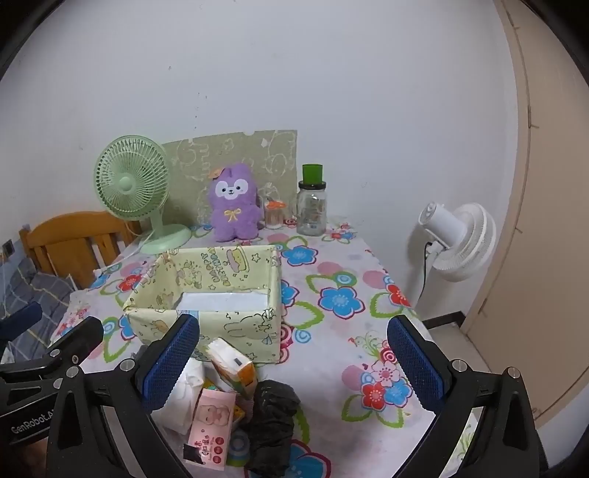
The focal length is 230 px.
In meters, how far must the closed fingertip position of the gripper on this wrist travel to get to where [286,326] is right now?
0.216

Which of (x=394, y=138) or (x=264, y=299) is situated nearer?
(x=264, y=299)

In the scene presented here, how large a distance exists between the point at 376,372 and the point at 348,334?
76mm

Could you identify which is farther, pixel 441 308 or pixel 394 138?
pixel 441 308

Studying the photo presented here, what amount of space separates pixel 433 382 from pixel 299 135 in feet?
2.197

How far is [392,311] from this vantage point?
348mm

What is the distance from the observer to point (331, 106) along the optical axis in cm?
56.6

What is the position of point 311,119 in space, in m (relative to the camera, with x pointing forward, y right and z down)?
(0.583, 0.057, -0.388)

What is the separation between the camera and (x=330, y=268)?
1.537ft

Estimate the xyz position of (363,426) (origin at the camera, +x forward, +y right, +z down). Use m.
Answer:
(0.187, 0.078, 0.194)

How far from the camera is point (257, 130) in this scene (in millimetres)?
586

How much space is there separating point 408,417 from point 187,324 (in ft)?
0.858

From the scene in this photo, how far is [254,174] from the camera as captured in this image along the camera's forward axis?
64.8 centimetres

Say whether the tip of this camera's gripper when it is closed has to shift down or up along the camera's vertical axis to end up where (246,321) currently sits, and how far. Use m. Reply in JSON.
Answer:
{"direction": "down", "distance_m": 0.036}

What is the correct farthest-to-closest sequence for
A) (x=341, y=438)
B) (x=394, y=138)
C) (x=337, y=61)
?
(x=394, y=138)
(x=337, y=61)
(x=341, y=438)

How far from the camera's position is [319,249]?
54.1 centimetres

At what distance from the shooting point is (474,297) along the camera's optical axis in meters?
1.026

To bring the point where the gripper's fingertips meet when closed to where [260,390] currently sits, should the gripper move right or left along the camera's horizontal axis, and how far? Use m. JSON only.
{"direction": "left", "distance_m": 0.035}

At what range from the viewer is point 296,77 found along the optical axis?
51.3 centimetres

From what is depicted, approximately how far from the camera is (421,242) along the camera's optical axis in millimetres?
815

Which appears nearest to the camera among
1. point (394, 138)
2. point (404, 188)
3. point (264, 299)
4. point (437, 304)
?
point (264, 299)

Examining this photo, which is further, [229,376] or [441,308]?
[441,308]

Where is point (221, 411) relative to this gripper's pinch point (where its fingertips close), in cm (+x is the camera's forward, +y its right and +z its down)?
(5.1, -7.3, 12.7)

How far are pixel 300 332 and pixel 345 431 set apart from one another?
0.163 m

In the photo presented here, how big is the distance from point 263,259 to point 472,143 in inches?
36.97

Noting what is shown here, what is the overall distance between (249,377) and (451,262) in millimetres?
678

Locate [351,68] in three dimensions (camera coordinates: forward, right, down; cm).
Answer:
(50.3, 17.7, -55.5)
